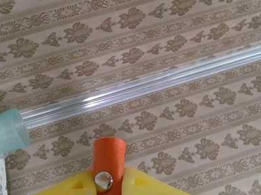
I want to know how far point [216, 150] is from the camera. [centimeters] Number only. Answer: 79.1
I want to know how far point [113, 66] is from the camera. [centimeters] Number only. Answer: 77.7
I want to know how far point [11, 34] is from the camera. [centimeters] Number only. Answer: 55.8
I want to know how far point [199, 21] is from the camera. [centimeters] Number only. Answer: 74.4
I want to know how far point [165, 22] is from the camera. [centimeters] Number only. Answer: 69.8
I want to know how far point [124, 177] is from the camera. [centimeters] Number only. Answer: 8.5
